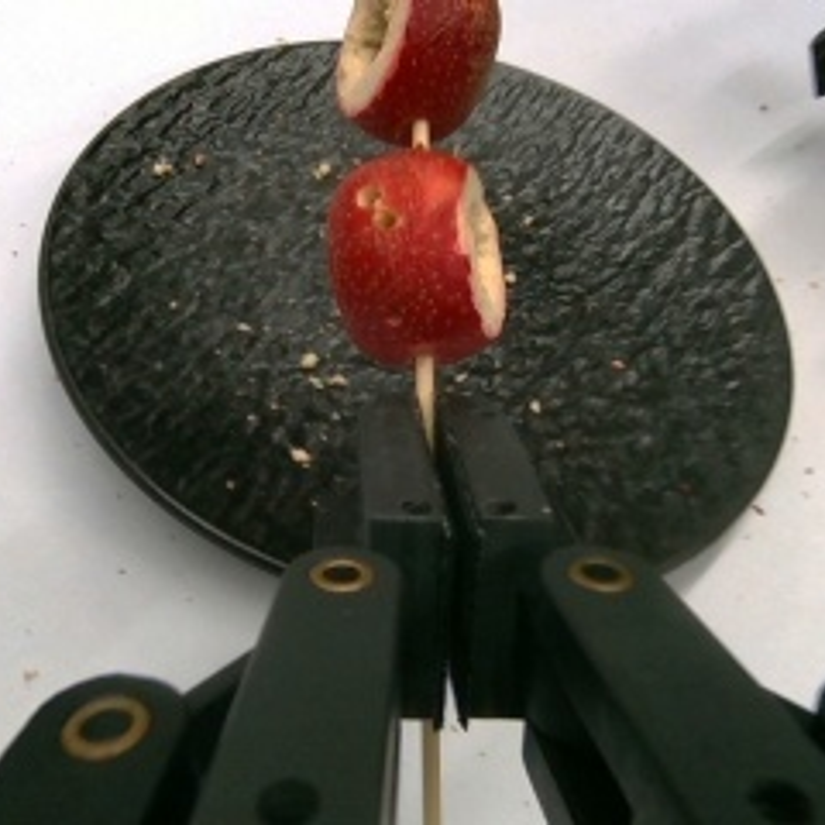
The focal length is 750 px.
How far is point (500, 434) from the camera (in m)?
0.093
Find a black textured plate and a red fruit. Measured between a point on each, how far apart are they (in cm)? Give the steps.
Black textured plate: pixel (637, 369), depth ≈ 21.0 cm
Red fruit: pixel (417, 283), depth ≈ 9.3 cm
Gap across the image ≈ 7.2 cm
Depth gap = 21.0 - 9.3 = 11.7 cm
Total distance = √(gap across the image² + depth gap²) = √(7.2² + 11.7²) = 13.7 cm
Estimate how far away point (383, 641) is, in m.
0.062
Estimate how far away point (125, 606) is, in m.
0.167
